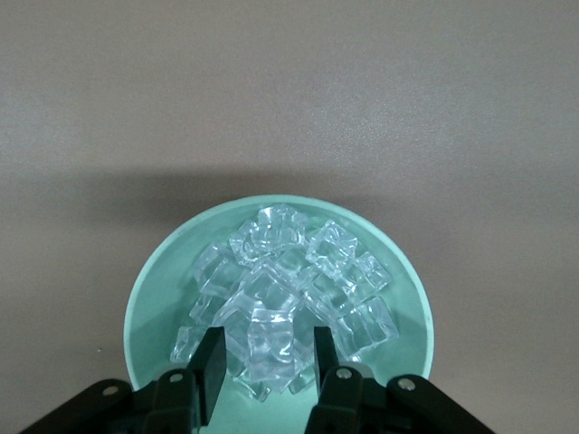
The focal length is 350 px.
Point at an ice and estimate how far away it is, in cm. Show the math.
Position in the image: (332, 246)
Edges: (315, 235), (348, 262)
Apparent size = √((348 − 315)² + (262 − 235)²) = 43 px
Real size ≈ 2.1 cm
Distance = focal length × real size ÷ apparent size = 350 × 2.1 ÷ 43 = 17.1 cm
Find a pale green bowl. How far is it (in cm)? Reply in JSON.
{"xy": [159, 300], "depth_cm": 16.6}
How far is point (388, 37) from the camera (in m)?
0.180
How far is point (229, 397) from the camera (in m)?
0.187
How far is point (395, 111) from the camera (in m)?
0.186
